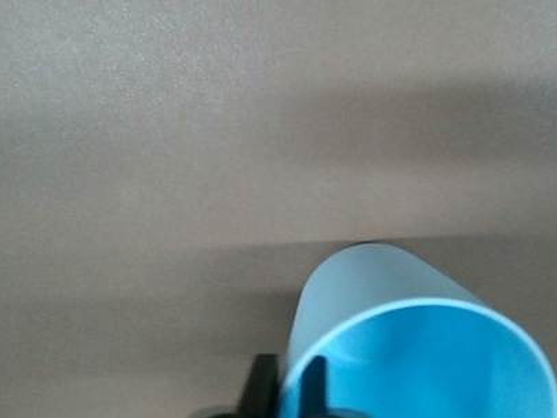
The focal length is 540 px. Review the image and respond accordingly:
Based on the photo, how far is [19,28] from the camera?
20.8cm

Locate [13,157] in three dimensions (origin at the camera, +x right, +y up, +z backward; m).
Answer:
(-0.105, 0.020, -0.220)

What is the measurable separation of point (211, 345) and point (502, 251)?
0.418ft

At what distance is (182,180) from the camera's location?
21.5 centimetres

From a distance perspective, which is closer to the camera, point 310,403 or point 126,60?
point 310,403

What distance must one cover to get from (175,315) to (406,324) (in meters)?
0.097

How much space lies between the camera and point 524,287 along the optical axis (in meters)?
0.212

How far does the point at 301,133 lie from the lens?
20.6cm

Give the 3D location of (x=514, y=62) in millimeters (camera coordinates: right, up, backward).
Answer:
(89, 55, -192)

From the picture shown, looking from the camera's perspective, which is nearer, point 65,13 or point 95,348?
point 65,13

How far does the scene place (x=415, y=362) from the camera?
0.690ft

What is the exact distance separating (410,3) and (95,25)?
117mm

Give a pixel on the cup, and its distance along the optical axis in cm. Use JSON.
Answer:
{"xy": [417, 351], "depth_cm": 21.4}

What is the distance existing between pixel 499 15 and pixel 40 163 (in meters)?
0.186

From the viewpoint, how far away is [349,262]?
0.190 m

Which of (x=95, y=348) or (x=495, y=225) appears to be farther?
(x=95, y=348)

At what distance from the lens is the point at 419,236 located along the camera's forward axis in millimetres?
211

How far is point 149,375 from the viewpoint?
0.780ft
